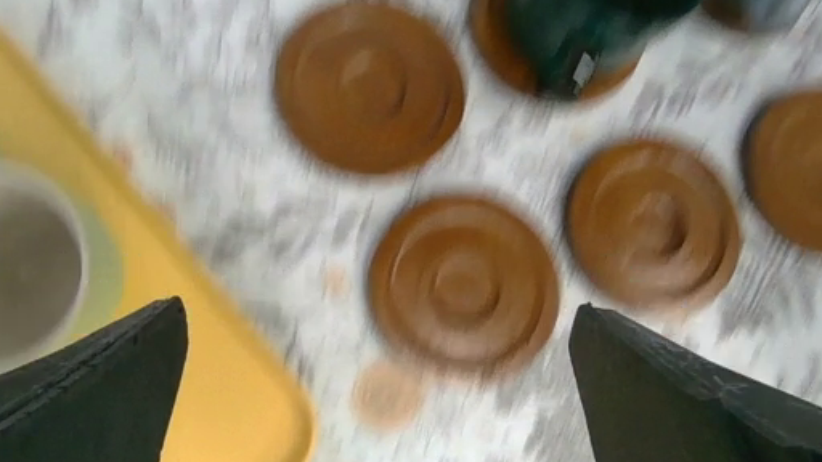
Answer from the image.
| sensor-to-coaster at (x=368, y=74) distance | 39.6 centimetres |
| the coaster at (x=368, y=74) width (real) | 10.7 centimetres |
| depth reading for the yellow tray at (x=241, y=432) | 36.5 centimetres |
